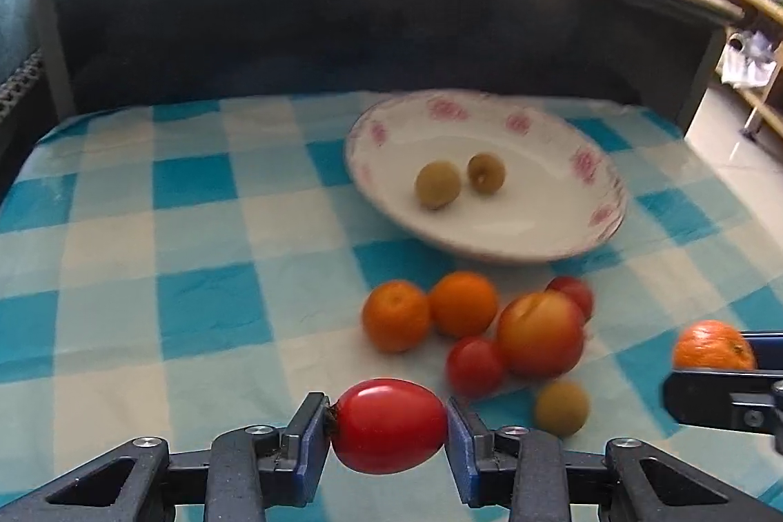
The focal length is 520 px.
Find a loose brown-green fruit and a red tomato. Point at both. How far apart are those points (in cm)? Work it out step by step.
Loose brown-green fruit: at (561, 407), depth ~ 21.6 cm
Red tomato: at (389, 427), depth ~ 13.5 cm
Gap in the image plane ~ 7.8 cm
Depth gap = 21.6 - 13.5 = 8.1 cm
Total distance = sqrt(gap in the image plane**2 + depth gap**2) = sqrt(7.8**2 + 8.1**2) = 11.2 cm
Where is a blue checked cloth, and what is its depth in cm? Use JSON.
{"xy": [130, 265], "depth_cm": 25.8}
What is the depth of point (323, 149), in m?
0.357
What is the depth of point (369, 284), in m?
0.275
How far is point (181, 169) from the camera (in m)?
0.322
